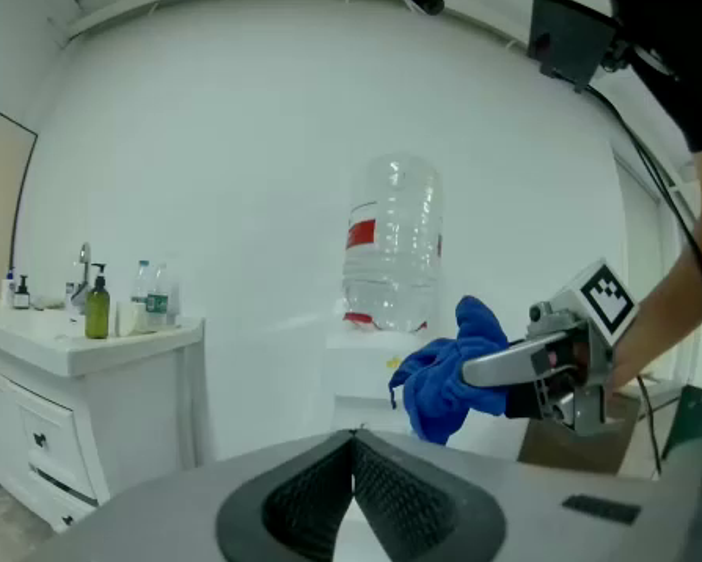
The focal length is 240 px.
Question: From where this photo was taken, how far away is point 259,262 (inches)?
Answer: 31.3 inches

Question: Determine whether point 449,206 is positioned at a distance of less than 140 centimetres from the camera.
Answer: yes

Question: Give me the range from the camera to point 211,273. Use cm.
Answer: 77.7 centimetres

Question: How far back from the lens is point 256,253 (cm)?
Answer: 79.9 centimetres

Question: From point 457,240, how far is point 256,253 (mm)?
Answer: 736 millimetres

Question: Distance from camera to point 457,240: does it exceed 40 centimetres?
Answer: yes

